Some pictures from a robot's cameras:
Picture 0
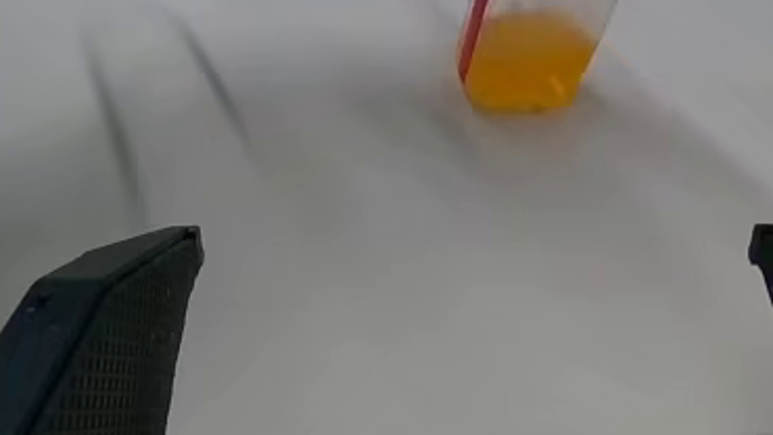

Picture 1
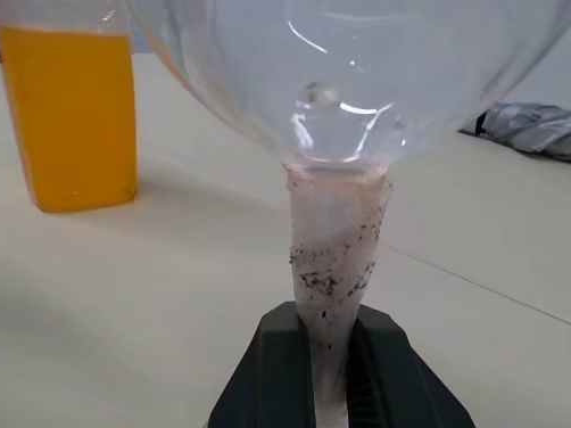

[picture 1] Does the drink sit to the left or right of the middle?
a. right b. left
b. left

